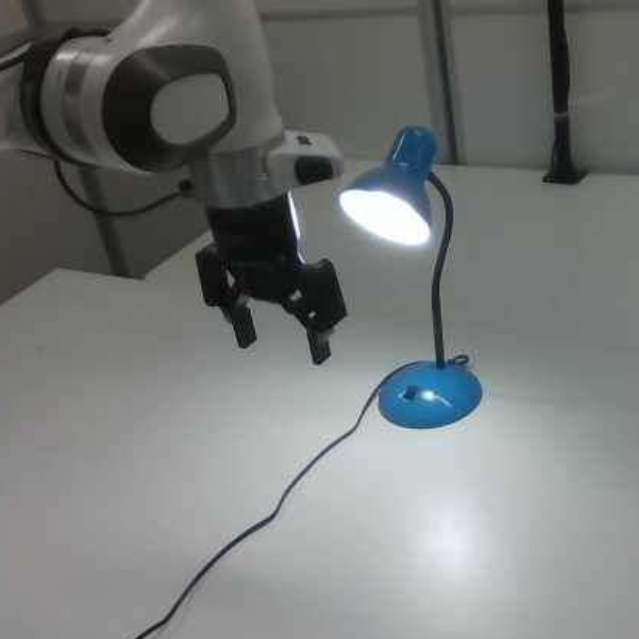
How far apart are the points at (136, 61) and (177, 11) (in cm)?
5.8
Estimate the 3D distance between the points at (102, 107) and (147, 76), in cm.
3.8
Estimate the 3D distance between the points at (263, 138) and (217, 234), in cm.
9.7
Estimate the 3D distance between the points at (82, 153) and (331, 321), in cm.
25.0
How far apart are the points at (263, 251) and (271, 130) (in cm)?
10.3
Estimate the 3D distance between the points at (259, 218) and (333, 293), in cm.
9.4
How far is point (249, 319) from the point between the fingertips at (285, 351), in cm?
5.1
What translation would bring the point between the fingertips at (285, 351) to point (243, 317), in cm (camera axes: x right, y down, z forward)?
-4.1, -3.3, 0.4
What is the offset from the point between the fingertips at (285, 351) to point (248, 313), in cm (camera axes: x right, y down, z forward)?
-3.8, -3.8, 0.9
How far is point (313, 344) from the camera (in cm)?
86.6
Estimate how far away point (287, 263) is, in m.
0.830
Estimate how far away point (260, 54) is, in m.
0.744
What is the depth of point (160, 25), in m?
0.682
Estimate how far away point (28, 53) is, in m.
0.709
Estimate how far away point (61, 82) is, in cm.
67.8
